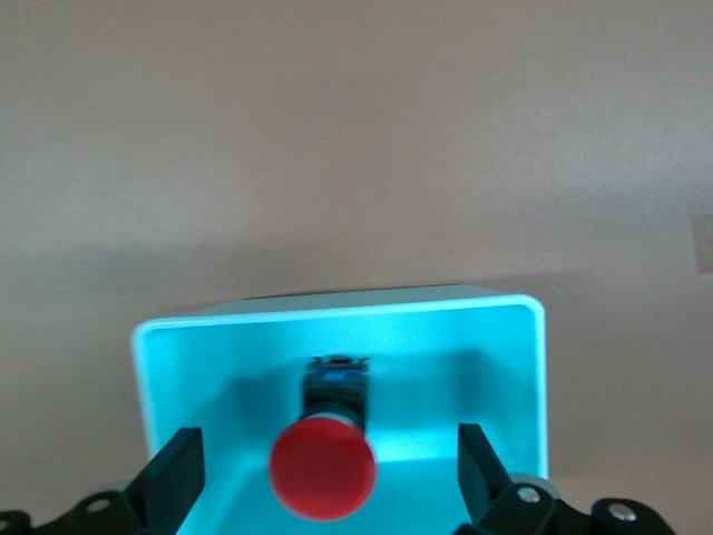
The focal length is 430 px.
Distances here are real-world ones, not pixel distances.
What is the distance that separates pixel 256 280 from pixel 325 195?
0.055 metres

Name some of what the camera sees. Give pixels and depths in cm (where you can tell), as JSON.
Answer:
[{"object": "cyan bin", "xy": [334, 319]}, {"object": "red button", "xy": [323, 469], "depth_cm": 14.4}]

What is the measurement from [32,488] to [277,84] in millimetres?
257

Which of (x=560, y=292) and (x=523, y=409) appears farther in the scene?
(x=560, y=292)

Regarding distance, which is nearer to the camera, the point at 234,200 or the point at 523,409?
the point at 523,409

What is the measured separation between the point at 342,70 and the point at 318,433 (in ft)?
0.533

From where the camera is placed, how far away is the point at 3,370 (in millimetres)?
231

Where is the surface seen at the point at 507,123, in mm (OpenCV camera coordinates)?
(71, -72, 206)

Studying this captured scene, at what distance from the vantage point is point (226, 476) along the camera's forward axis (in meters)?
0.208

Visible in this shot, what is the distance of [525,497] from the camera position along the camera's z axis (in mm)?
103

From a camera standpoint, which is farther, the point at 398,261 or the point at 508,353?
the point at 398,261

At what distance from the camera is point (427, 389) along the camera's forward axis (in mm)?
224

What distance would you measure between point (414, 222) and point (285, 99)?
0.086 metres

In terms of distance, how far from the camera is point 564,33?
200 millimetres

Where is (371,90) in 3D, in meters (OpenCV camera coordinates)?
(0.006, -0.087, 0.207)

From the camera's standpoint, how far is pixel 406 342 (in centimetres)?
22.1

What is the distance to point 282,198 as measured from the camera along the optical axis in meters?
0.214

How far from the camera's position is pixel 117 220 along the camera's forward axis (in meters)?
0.218
